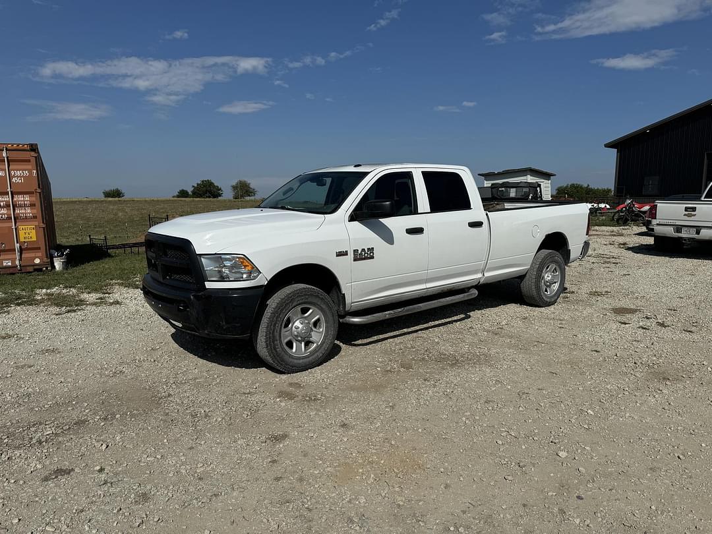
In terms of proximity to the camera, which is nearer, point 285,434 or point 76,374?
point 285,434

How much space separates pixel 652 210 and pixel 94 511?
13442mm

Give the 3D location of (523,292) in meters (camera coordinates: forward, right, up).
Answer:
(7.45, 2.35, -0.36)

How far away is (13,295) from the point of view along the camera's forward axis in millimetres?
8664

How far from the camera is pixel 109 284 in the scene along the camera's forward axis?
948cm

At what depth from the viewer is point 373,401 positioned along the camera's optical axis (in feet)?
14.4

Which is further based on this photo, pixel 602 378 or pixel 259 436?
pixel 602 378

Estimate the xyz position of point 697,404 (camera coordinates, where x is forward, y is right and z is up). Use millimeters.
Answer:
(4301, 2766, -1114)

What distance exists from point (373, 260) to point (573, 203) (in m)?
4.18

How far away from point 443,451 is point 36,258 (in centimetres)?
1031

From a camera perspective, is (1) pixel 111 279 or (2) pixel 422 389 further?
(1) pixel 111 279

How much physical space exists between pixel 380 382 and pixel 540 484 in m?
1.85

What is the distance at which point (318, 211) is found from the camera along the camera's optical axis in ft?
18.0

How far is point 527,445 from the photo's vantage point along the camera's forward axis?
12.0ft

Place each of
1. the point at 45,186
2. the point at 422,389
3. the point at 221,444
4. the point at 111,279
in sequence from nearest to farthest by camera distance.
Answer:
1. the point at 221,444
2. the point at 422,389
3. the point at 111,279
4. the point at 45,186

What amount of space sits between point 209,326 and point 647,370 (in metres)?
4.09

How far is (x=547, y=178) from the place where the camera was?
26.8 metres

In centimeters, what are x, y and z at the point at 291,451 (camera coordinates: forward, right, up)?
(362, -44, -126)

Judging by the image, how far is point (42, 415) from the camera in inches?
165

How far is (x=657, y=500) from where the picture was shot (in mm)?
3045

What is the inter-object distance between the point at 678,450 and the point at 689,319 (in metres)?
3.92

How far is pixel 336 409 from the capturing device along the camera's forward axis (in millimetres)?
4266

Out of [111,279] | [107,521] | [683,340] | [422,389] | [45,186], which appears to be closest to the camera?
[107,521]
